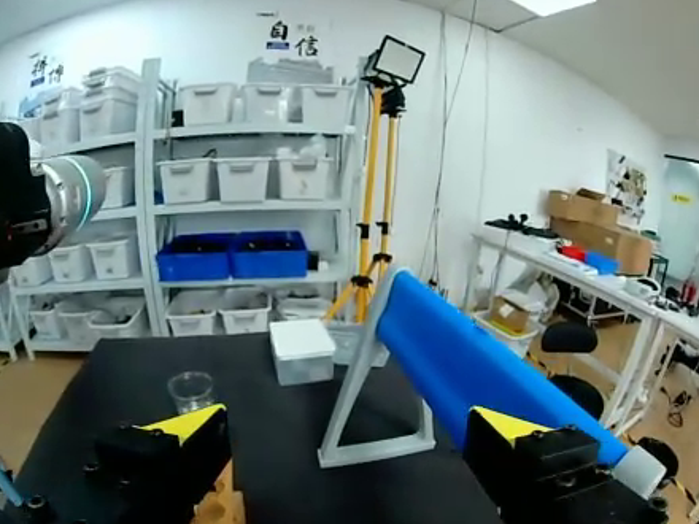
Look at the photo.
Input: camera to point <240, 407> distance pls
Answer in metres. Digits only.
Output: 0.48
Input: camera to point <194, 273> distance pls
Answer in metres. Digits only.
Output: 1.69
Input: camera to point <488, 189> distance pls
Answer in metres. Digits only.
Output: 2.70
Input: camera to point <572, 218> distance pls
Answer in metres. Digits only.
Output: 2.58
Input: camera to point <404, 202> distance pls
Answer in metres. Digits only.
Output: 2.51
Input: camera to point <391, 34> distance pls
Answer in metres. Digits only.
Output: 2.14
Input: What's the range from the camera to point <464, 304>, in metres? Digits only.
Output: 2.74
